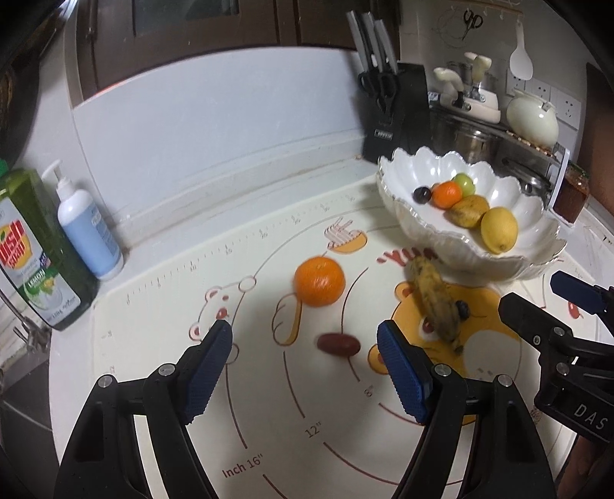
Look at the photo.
If the picture were rotated 270 degrees clockwise, would the spotted banana @ <436, 303> appear above or below the red date @ <338, 344>?
A) below B) above
B
Splitting the picture with one vertical line so the spotted banana @ <436, 303> and the red date @ <338, 344> land on different sides, which side gets the spotted banana @ <436, 303>: left or right?
A) left B) right
B
In a per-half count of items, which half's total, left or right, does the white scalloped bowl @ <429, 226> not add to?
A) left B) right
A
